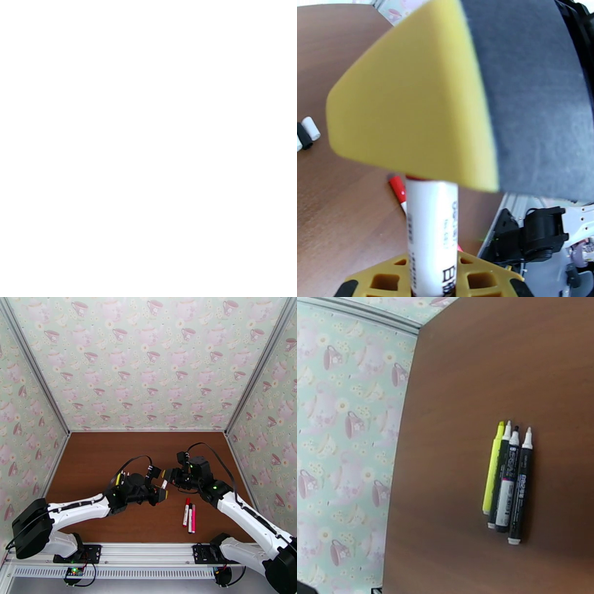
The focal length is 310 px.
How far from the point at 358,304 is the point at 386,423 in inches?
13.42

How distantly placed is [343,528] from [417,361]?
0.454 metres

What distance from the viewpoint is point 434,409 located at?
599mm

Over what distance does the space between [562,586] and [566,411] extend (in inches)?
7.50

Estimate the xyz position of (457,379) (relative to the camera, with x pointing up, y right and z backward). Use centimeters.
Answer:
(12.1, 2.0, -55.0)

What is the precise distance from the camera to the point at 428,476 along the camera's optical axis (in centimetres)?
56.6

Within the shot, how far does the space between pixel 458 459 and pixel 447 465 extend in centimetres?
3.2

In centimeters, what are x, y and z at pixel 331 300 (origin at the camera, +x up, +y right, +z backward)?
(38.8, -31.1, -68.5)

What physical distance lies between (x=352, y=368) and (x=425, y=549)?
49.0 cm

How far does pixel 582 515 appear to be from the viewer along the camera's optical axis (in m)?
0.276

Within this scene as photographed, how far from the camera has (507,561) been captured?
350 mm

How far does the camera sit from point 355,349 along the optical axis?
75.0 cm

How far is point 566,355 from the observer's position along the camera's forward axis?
335 millimetres

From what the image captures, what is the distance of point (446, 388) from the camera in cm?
57.6

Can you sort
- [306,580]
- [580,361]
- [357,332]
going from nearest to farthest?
[580,361], [306,580], [357,332]

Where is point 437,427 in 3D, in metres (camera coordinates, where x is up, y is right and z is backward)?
(0.033, -0.016, -0.576)

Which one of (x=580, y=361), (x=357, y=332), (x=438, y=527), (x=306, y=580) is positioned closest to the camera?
(x=580, y=361)

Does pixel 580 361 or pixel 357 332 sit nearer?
pixel 580 361

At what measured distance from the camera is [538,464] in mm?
341

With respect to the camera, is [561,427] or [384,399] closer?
[561,427]

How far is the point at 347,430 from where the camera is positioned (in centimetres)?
73.6

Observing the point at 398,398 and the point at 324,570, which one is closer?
the point at 324,570

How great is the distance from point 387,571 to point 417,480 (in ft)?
0.811
